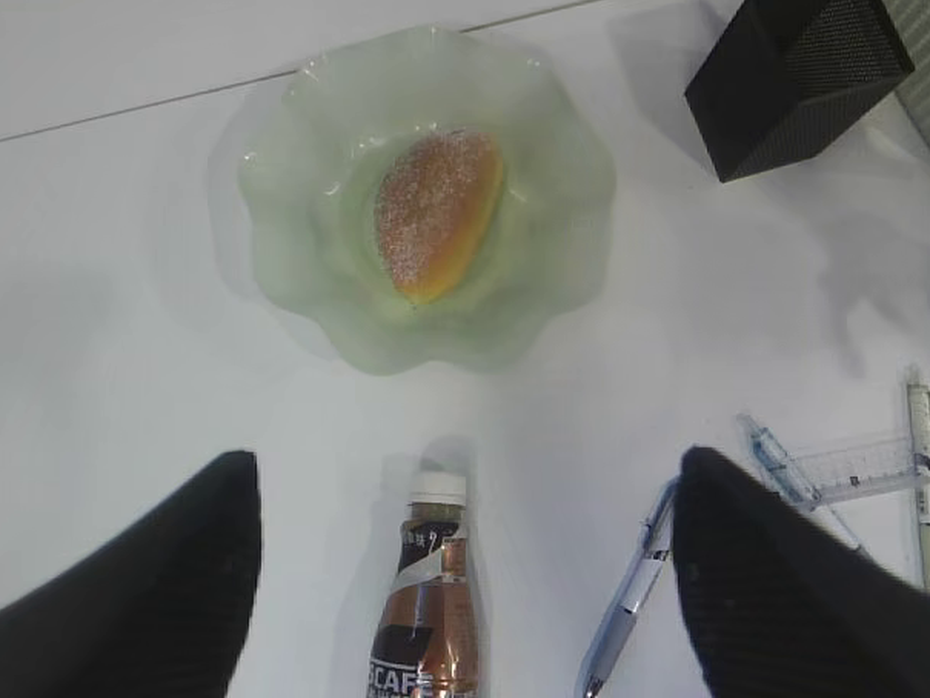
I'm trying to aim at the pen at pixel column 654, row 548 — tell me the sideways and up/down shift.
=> Right 4.4 in; down 8.6 in.
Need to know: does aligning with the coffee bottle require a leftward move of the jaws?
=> Yes.
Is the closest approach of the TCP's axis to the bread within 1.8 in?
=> Yes.
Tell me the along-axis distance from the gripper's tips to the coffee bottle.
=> About 7.5 in.
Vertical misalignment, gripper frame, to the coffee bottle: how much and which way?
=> Down 8.8 in.
